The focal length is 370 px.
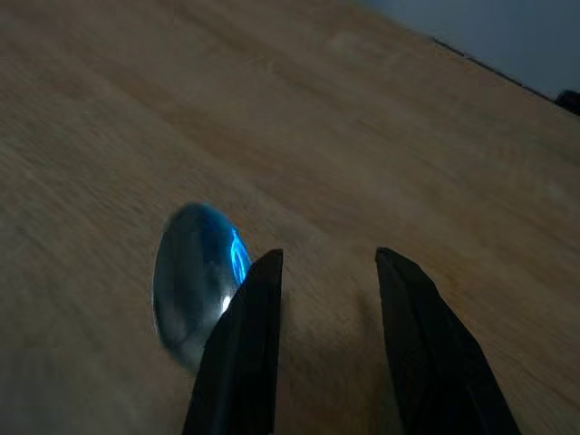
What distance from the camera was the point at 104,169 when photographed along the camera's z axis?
0.552 ft

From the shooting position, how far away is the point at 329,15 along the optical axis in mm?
327

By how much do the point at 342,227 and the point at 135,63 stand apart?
16.6 centimetres

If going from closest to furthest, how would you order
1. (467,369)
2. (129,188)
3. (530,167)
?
(467,369) < (129,188) < (530,167)

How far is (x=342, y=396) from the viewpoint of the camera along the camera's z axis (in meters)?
0.12

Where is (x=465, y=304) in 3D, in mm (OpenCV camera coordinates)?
(78, 40, 162)

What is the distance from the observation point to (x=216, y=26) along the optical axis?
0.907 feet

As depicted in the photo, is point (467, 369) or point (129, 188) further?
point (129, 188)

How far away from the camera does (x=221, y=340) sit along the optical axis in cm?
6.9

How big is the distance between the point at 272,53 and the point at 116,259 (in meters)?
0.19

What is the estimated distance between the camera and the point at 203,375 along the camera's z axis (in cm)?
6.5

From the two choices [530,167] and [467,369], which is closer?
[467,369]

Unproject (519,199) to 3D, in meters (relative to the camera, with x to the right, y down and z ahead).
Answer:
(0.139, -0.009, 0.220)

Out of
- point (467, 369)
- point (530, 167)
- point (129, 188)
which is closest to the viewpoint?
point (467, 369)

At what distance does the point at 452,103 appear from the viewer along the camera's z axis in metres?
0.28

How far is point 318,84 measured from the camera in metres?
0.26

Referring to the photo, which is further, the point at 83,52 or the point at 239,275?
the point at 83,52

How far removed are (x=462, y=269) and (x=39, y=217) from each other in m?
0.19

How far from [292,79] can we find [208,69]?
5.6cm

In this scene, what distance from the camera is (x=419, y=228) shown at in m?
0.19

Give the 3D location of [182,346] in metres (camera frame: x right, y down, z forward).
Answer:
(-0.030, 0.038, 0.103)

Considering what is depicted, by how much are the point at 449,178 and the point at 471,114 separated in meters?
0.08
